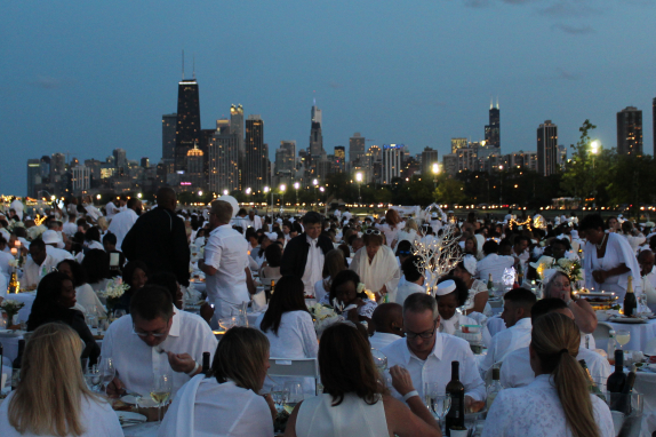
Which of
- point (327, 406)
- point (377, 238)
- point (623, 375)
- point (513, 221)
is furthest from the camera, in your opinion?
point (513, 221)

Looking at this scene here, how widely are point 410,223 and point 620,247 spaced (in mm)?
8258

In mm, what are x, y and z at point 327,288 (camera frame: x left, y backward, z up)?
(9, -10293, -864)

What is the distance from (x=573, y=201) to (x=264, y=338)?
75.2 m

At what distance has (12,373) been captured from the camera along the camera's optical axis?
5560 millimetres

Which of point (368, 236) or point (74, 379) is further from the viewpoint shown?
point (368, 236)

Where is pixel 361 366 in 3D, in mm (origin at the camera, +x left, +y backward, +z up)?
(-137, -3435, -604)

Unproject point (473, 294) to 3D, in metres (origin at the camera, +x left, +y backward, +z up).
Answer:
(-1.67, -9.62, -0.87)

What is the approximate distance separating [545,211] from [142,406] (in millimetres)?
59349

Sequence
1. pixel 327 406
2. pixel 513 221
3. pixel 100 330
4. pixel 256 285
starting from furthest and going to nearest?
pixel 513 221 > pixel 256 285 > pixel 100 330 > pixel 327 406

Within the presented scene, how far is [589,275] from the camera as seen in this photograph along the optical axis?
32.1 ft

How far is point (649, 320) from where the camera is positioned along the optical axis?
8.51 metres

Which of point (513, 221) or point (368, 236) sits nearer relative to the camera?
point (368, 236)

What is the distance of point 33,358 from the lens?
362 cm

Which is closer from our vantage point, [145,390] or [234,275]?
[145,390]

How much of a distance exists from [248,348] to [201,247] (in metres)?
15.1

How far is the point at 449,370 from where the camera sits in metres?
5.09

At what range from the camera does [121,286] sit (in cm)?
760

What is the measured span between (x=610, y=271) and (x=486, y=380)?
4297 millimetres

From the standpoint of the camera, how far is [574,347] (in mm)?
3520

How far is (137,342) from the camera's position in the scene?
5228 mm

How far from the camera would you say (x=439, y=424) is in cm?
433

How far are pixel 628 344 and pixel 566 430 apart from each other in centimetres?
456
